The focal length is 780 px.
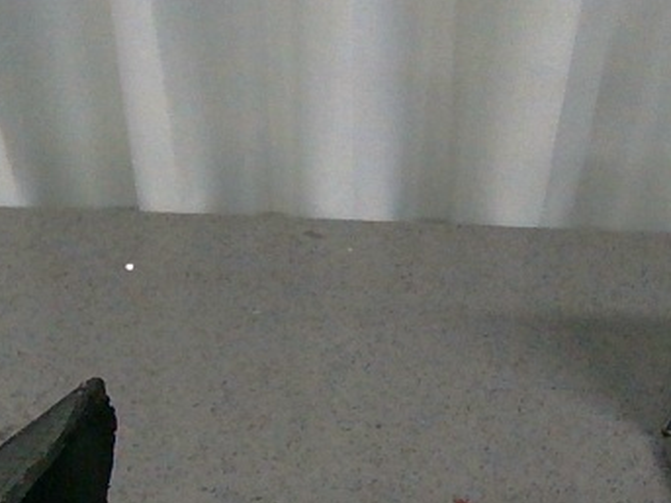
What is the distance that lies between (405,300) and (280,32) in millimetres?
218

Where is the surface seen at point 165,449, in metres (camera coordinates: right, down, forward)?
(-0.091, 0.105, 0.421)

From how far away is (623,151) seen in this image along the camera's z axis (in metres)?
0.619

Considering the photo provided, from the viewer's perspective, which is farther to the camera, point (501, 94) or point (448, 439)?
point (501, 94)

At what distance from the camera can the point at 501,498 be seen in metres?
0.396

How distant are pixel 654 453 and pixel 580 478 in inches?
2.00

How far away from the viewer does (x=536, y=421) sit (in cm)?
44.5

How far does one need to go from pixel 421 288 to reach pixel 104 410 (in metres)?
0.472

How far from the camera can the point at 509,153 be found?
609 mm

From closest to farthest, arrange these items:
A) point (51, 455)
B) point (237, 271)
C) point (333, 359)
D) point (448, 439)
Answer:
point (51, 455)
point (448, 439)
point (333, 359)
point (237, 271)

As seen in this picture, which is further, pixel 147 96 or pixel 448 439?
pixel 147 96

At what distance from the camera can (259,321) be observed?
52.1 cm

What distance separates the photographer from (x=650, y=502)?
396 millimetres

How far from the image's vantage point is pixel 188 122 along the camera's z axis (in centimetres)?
60.3

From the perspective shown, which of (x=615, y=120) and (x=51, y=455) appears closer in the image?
(x=51, y=455)

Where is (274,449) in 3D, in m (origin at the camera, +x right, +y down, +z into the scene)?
(-0.032, 0.106, 0.422)

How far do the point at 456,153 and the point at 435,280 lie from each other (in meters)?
0.116

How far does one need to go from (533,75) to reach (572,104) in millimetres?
38

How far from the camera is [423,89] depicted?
0.590m

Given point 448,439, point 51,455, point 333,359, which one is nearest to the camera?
point 51,455

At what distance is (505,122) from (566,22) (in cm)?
8.8

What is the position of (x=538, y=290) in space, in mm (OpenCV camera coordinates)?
(147, 28, 561)

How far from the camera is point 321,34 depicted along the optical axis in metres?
0.563
